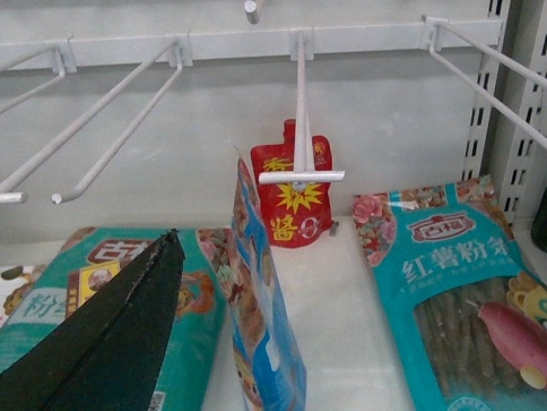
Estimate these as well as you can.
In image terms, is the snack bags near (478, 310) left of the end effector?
no
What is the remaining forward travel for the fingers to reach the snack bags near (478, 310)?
approximately 22.8 cm
